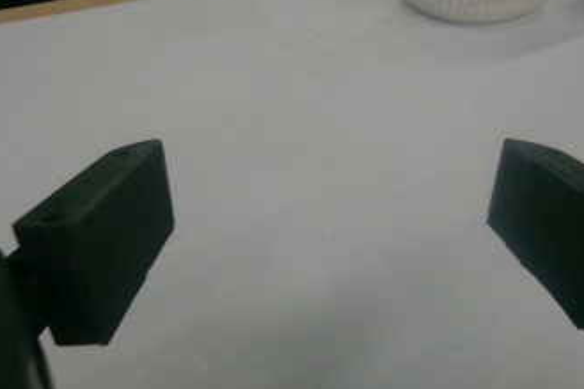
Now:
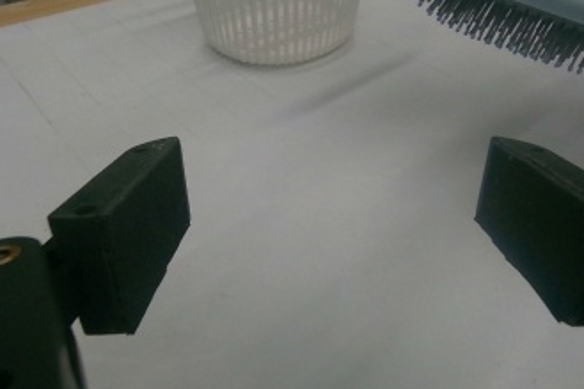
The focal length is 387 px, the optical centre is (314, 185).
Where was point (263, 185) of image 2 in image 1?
[473, 108]
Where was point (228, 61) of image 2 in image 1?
[424, 16]
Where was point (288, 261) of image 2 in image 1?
hidden
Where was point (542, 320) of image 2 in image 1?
out of view
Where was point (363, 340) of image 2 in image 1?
hidden
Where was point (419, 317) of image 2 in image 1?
out of view
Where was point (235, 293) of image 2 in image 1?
[462, 178]
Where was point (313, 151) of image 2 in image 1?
[515, 90]
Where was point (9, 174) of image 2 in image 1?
[265, 77]
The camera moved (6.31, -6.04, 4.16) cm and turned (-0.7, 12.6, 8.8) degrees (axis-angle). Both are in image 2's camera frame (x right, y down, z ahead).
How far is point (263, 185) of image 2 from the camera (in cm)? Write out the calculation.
Match in image 1: (473, 108)
Lens distortion: small
Corrected for the turn = (473, 108) rotated by (0.7, -12.6, -8.8) degrees = (368, 92)
Shift in x = 368 - 263 = 105 px
Pixels from centre = 368 - 314 = 54 px
Depth = (focal length * move right - pixels from centre * move ahead) / shift = (387 * 6.31 - 54 * 4.16) / 105 = (2441.97 - 224.64) / 105 = 2217.33 / 105 = 21.1 cm
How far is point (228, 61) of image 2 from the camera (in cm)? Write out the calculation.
Match in image 1: (424, 16)
Lens distortion: small
Corrected for the turn = (424, 16) rotated by (0.7, -12.6, -8.8) degrees = (310, 7)
Shift in x = 310 - 228 = 82 px
Pixels from centre = 310 - 314 = -4 px
Depth = (focal length * move right - pixels from centre * move ahead) / shift = (387 * 6.31 - (-4) * 4.16) / 82 = (2441.97 - (-16.64)) / 82 = 2458.61 / 82 = 30.0 cm
